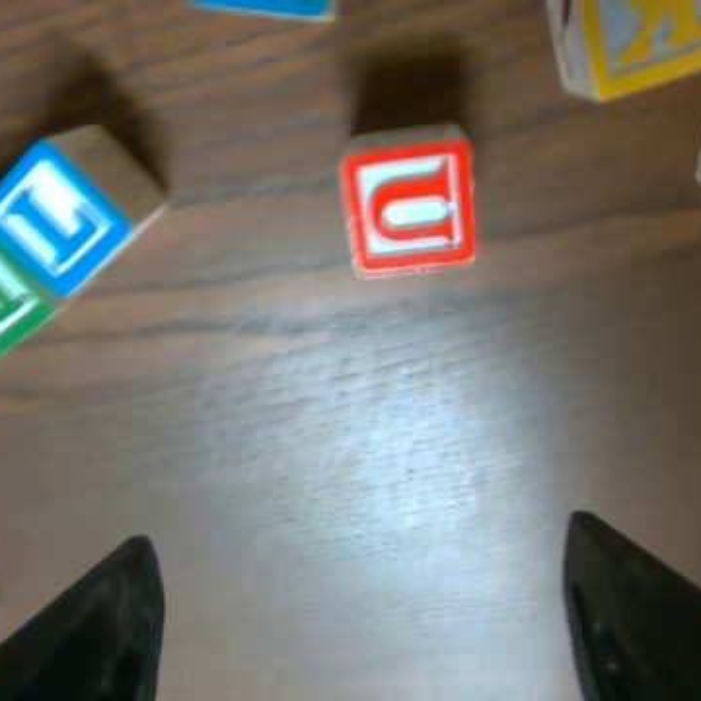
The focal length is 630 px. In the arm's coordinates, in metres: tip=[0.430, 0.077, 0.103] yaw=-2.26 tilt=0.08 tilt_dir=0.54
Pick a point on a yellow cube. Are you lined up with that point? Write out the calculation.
Yellow cube: at (633, 45)
Where the gripper would land: (372, 320)
Gap right in the image ~ 0.055 m
Gap up in the image ~ 0.076 m
Image right, in the arm's axes = (cos(yaw), sin(yaw)) = (cos(-2.26), sin(-2.26)) = (-0.636, -0.772)
Image up, in the arm's axes = (-sin(yaw), cos(yaw)) = (0.772, -0.636)
Move = gap right * image right + gap up * image up = 0.055 * (-0.636, -0.772) + 0.076 * (0.772, -0.636) = (0.024, -0.091) m
New position = tip + move = (0.430, 0.077) + (0.024, -0.091) = (0.454, -0.014) m
Length of the move = sqrt(0.024**2 + (-0.091)**2) = 0.094 m
Lined up (within 0.02 m)? 0.094 >= 0.02, so no
